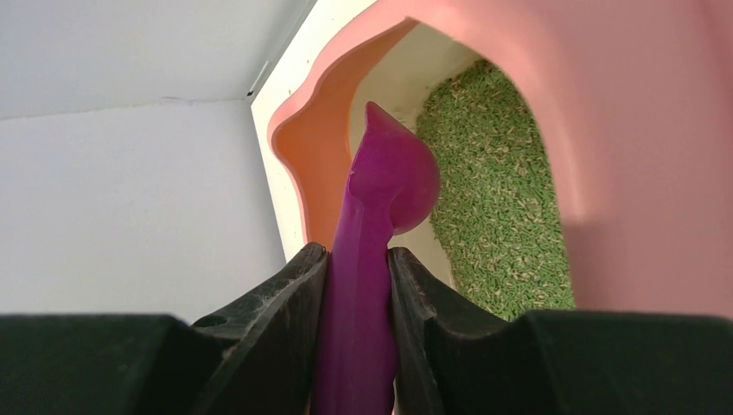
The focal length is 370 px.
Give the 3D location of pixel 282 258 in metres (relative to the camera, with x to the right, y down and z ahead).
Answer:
(-0.207, 0.133, 0.950)

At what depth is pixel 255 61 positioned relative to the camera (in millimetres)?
744

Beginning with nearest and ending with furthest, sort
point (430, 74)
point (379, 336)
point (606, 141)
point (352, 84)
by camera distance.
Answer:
point (606, 141)
point (379, 336)
point (352, 84)
point (430, 74)

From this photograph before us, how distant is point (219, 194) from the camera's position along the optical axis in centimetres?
89.4

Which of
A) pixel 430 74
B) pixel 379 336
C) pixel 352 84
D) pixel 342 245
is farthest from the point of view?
pixel 430 74

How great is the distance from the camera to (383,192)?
6.48 inches

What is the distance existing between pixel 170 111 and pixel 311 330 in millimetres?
904

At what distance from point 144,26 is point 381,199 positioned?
21.93 inches

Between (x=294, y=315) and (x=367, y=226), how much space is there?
6.6 centimetres

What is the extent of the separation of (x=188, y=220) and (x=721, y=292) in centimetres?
90.6

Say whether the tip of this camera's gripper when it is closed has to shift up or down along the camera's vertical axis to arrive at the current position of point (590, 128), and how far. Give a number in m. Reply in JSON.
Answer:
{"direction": "up", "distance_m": 0.039}

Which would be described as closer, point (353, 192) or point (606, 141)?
point (606, 141)

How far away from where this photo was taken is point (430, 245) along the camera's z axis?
0.368 metres

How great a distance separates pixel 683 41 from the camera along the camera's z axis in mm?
105

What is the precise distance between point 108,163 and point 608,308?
931 millimetres

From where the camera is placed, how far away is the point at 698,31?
107 mm

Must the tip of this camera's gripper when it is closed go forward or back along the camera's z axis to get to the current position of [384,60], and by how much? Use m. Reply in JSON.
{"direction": "forward", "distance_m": 0.123}

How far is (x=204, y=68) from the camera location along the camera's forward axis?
0.722 meters

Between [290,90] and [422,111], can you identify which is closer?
[422,111]

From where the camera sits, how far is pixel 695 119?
0.342 ft

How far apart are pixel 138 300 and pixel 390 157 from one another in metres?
0.827

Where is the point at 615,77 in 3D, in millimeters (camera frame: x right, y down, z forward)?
(67, -34, 98)

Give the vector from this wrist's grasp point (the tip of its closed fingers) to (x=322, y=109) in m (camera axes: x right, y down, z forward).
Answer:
(-0.028, -0.089, 0.126)

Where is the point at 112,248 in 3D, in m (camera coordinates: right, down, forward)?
(-0.531, 0.091, 0.782)

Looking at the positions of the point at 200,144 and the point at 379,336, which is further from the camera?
the point at 200,144

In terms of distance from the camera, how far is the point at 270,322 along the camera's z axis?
0.233 ft

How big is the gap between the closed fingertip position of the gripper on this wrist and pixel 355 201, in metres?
0.021
